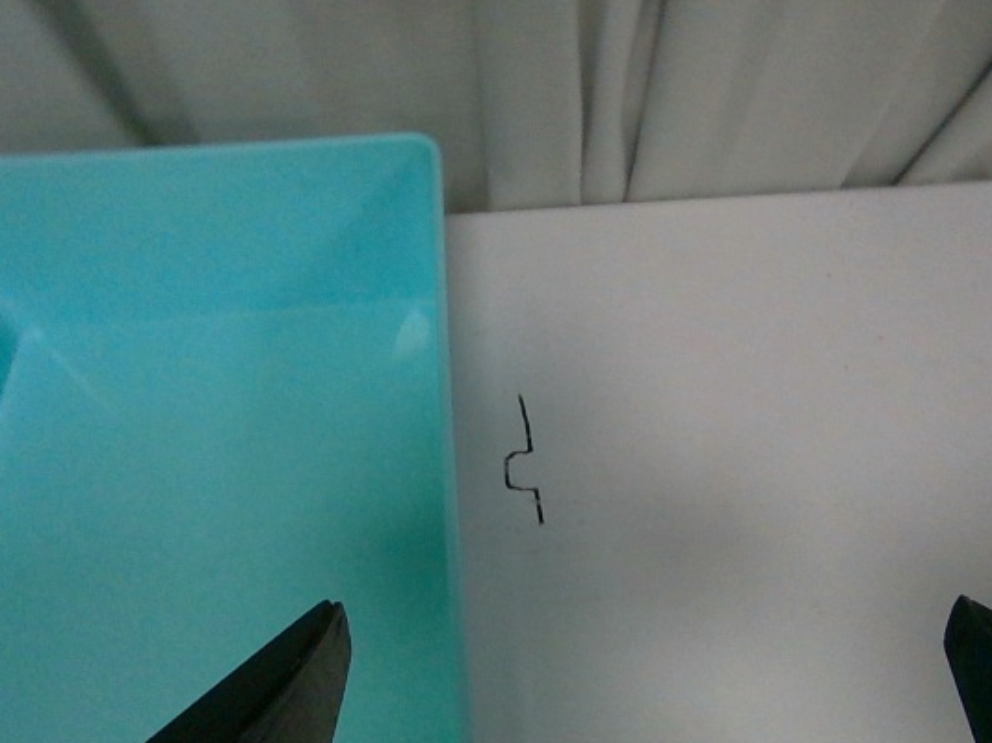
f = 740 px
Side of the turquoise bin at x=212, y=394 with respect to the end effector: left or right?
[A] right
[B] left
[B] left
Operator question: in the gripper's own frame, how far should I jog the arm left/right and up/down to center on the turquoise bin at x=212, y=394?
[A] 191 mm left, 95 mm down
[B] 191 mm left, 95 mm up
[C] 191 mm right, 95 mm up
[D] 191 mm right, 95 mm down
[A] 191 mm left, 95 mm down
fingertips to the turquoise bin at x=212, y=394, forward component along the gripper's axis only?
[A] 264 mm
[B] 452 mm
[A] 264 mm
